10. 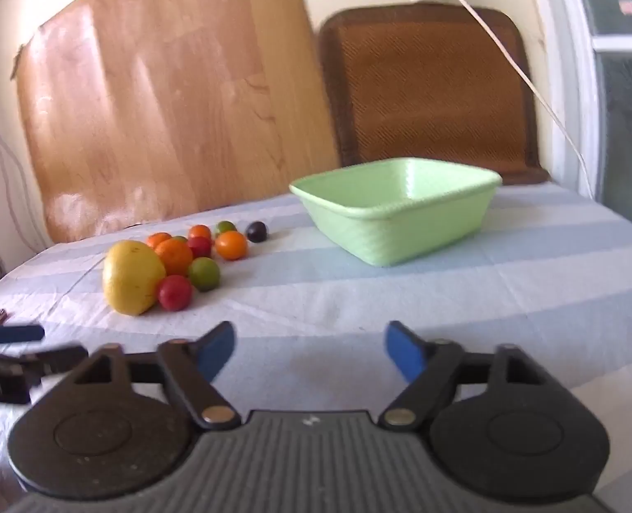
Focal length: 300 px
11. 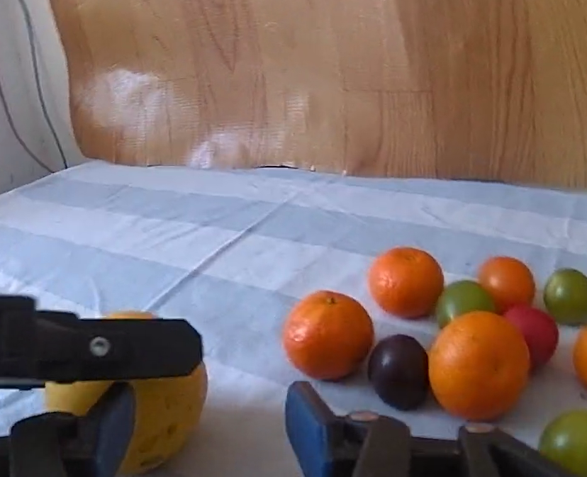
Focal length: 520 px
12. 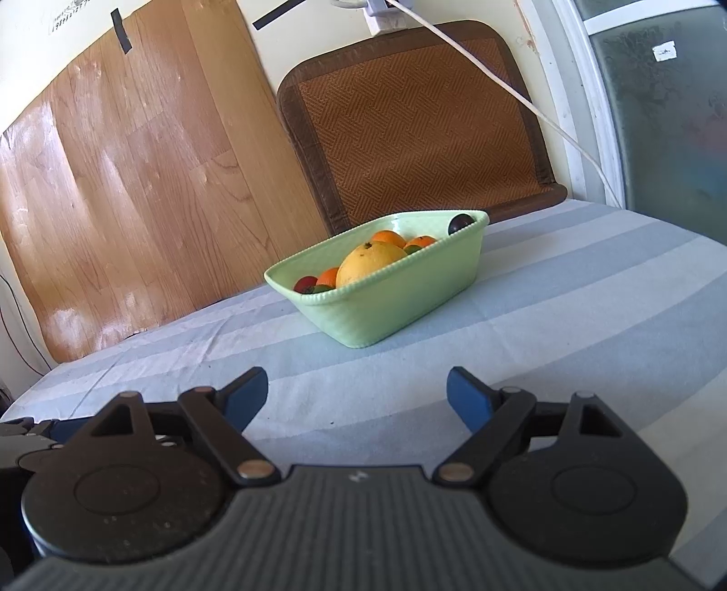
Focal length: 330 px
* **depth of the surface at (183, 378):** 297 millimeters
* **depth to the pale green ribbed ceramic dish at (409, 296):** 237 millimeters
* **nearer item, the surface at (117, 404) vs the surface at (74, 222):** The surface at (117, 404)
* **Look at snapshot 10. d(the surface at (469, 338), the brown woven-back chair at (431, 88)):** 425 millimeters
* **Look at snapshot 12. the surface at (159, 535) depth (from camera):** 35 millimeters
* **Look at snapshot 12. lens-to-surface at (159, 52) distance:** 392 millimeters
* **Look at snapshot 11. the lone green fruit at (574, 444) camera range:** 151 millimeters
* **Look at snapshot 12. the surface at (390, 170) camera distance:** 476 millimeters
